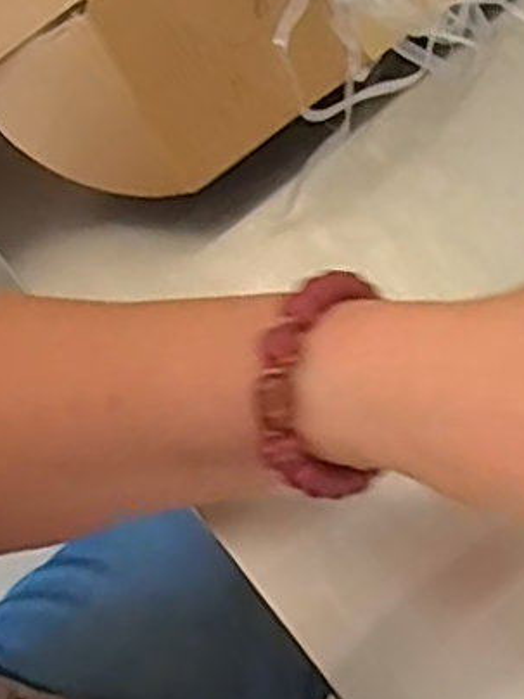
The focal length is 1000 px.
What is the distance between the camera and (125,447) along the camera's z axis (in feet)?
0.93

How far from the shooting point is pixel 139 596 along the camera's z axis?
507 millimetres

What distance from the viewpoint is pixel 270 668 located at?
1.648 ft

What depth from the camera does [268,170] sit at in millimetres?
422

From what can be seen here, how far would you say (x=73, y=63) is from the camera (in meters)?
0.36

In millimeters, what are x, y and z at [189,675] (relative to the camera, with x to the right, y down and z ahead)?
(-35, 158, 494)

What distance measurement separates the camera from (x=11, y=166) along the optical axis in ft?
1.31

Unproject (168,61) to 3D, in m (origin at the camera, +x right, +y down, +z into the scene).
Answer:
(-0.034, -0.106, 0.366)

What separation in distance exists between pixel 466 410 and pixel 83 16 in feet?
0.67

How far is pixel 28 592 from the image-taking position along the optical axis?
0.54 m

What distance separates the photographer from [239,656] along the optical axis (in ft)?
1.63

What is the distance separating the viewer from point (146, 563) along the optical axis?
0.51m

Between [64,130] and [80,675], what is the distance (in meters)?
0.27

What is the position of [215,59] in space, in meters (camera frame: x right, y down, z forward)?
(-0.017, -0.109, 0.373)
